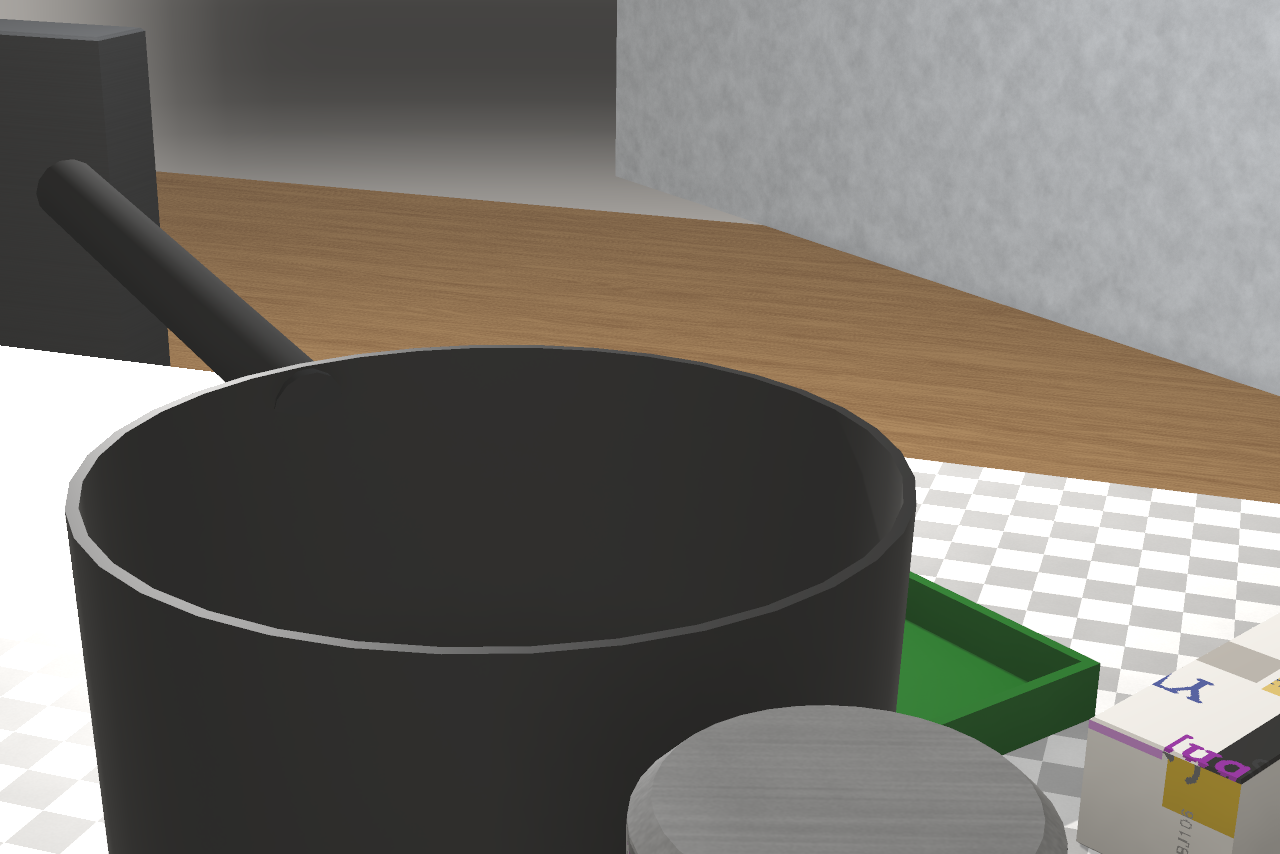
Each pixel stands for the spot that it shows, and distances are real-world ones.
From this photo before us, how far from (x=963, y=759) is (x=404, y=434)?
25.2cm

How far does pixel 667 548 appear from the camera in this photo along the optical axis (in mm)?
541

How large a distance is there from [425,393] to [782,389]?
0.11 m

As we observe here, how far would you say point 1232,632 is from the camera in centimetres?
62.5

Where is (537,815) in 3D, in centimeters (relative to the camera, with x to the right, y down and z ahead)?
(-2.0, 7.7, 36.1)

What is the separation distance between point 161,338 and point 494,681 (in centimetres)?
206.3

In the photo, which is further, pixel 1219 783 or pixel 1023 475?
pixel 1023 475

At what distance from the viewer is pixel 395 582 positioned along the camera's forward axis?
54.7 centimetres

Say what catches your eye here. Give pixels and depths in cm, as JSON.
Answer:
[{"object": "pot", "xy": [451, 555], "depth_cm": 55.0}]

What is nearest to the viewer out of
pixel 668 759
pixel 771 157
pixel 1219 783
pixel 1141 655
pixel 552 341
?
pixel 668 759

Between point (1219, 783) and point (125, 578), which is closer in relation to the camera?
point (125, 578)

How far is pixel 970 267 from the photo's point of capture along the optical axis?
459.4cm

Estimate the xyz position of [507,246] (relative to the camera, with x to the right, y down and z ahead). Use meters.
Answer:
(-0.361, -0.492, 5.001)

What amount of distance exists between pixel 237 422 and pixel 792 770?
23.6cm

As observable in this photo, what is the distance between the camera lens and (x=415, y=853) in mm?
364

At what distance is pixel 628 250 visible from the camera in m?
4.98

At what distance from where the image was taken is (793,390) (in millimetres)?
499

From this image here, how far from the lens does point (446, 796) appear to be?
14.12 inches
